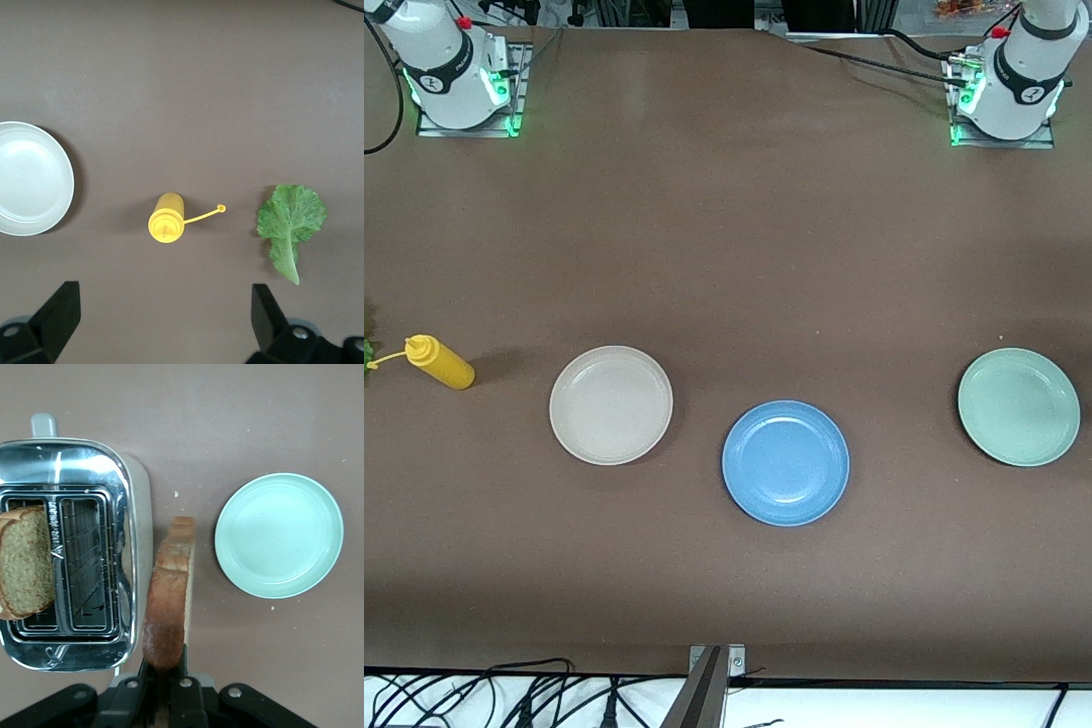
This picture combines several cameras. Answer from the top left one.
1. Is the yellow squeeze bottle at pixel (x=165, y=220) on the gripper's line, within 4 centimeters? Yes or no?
Yes
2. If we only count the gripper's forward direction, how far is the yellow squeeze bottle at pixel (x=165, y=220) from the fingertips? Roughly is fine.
21 centimeters
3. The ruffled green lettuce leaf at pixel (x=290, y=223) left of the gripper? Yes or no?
No
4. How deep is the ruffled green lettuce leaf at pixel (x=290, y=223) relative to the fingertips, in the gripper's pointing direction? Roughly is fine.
33 centimeters
